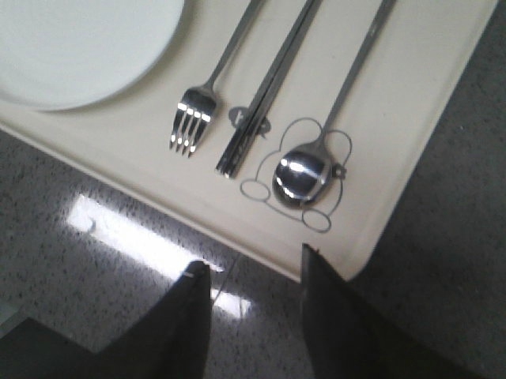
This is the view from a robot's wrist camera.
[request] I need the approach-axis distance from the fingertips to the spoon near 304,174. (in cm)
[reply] About 14.5 cm.
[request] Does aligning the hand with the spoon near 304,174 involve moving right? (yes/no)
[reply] Yes.
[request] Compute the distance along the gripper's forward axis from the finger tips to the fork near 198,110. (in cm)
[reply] About 16.9 cm.
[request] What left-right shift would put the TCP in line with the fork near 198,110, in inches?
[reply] Left: 1.6 in.
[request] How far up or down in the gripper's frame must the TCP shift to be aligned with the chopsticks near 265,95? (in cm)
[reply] Up: 3.1 cm.
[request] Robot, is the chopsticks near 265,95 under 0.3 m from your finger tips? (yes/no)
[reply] Yes.
